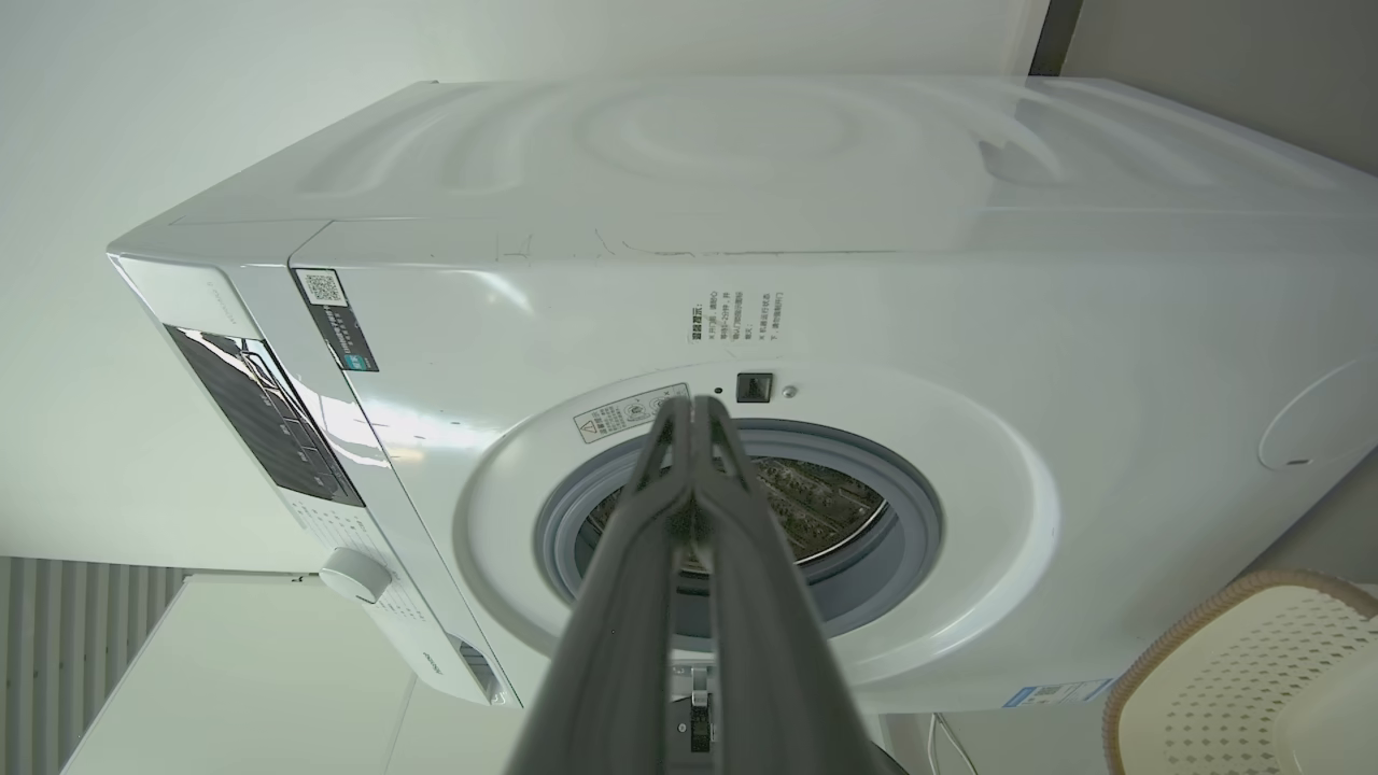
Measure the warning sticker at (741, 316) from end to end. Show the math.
Physical span ~ 4.9 cm
Edges: (691, 315), (783, 318)
Span in the image = sqrt((783 - 691)**2 + (318 - 315)**2) = 92 px
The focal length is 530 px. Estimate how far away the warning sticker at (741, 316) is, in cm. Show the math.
Depth = focal length * physical span / span in the image = 530 * 4.9 / 92 = 28.2 cm
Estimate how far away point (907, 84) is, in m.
0.643
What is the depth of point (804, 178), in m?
0.345
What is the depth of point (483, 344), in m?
0.291
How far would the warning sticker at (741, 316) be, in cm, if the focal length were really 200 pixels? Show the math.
Depth = focal length * physical span / span in the image = 200 * 4.9 / 92 = 10.7 cm
